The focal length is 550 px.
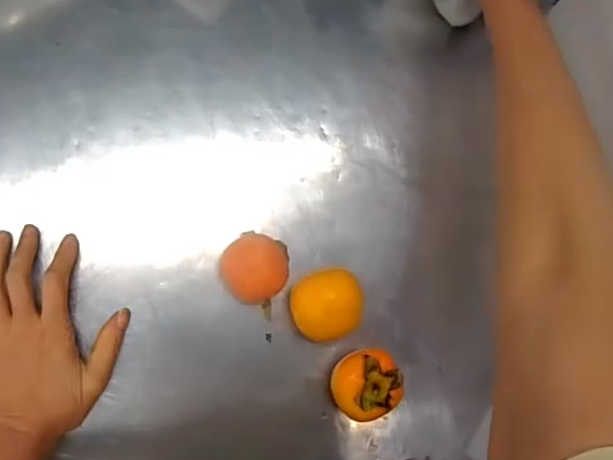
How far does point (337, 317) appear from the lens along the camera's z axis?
1.258 ft

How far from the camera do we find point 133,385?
1.255ft

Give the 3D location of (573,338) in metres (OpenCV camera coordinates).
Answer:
(0.129, 0.047, 0.237)

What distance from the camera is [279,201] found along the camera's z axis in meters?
0.417

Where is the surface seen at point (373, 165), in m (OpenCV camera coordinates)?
(0.054, -0.051, 0.438)

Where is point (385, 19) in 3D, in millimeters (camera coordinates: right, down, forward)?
(75, -184, 458)

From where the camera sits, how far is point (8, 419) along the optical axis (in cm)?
31.7

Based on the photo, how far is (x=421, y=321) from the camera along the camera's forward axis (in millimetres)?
438

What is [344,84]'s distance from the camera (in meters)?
0.440

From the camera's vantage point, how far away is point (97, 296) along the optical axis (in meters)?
0.382

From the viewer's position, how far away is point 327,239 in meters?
0.425

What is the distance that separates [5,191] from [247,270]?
19.3 centimetres

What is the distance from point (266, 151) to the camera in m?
0.418
